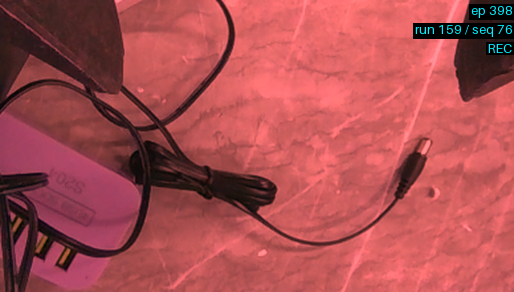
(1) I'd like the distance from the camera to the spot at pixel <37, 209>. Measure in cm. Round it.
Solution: 22 centimeters.
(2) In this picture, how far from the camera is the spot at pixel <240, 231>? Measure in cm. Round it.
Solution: That's 27 centimeters.
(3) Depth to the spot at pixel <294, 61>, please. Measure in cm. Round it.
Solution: It's about 28 centimeters away.
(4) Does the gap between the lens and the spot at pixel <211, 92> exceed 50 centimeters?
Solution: No
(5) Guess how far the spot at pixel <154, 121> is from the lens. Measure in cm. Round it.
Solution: Roughly 26 centimeters from the viewpoint.
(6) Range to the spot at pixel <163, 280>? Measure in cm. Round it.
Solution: 27 centimeters from the camera.
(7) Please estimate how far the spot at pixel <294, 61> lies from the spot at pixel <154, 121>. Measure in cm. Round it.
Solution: It's about 7 centimeters.
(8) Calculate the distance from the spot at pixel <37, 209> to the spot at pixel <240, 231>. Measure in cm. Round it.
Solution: It's about 10 centimeters.
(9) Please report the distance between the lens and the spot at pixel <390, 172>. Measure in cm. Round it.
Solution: Around 29 centimeters.
